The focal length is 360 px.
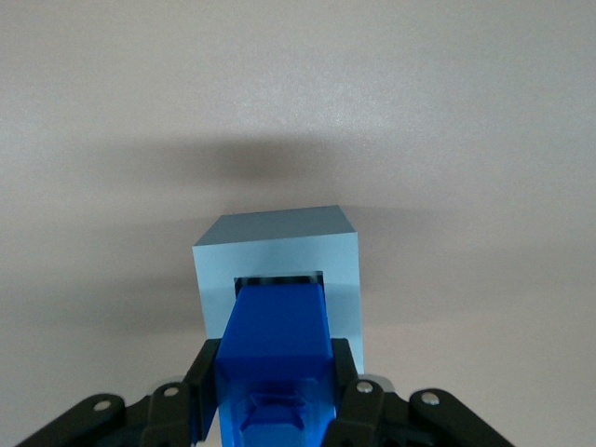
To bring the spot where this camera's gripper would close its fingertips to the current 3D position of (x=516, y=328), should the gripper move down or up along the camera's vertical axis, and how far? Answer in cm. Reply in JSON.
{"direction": "down", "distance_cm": 3.5}

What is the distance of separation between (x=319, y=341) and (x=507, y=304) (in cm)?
22.7

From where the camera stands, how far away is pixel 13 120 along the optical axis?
0.828 ft

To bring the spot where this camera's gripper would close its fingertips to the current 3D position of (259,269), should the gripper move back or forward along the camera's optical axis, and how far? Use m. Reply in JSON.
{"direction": "forward", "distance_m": 0.045}

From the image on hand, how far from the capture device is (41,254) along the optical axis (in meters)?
0.276

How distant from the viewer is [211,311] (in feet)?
0.674

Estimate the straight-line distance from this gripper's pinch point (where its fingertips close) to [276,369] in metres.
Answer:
0.025

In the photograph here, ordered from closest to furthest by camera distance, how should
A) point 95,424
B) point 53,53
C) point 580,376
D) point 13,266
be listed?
point 95,424
point 53,53
point 13,266
point 580,376

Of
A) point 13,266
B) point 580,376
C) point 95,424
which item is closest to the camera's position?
point 95,424

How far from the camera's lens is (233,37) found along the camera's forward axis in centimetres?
24.4

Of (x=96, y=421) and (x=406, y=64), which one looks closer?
(x=96, y=421)

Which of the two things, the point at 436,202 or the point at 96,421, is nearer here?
the point at 96,421

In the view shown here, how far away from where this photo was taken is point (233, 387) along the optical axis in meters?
0.127

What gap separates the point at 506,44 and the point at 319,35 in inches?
5.18

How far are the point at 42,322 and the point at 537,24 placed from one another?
1.433 ft

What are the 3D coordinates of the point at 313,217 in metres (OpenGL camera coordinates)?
(0.007, 0.004, -0.242)

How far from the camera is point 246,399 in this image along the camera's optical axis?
0.129 metres

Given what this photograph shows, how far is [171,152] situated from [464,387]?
31.3cm

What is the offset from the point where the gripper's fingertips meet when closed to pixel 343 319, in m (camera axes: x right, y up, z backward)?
(0.033, -0.002, -0.053)

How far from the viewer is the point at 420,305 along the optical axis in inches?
11.59

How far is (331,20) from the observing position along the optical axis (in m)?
0.244

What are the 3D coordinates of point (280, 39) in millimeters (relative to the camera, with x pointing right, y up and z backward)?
(-15, 127, -246)

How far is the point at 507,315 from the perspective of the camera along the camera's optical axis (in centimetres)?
29.9

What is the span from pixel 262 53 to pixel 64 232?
0.199 m

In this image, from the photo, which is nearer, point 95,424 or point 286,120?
point 95,424

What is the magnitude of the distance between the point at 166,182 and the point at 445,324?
251mm

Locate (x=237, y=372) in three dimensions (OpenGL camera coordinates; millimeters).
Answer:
(-23, -53, -128)
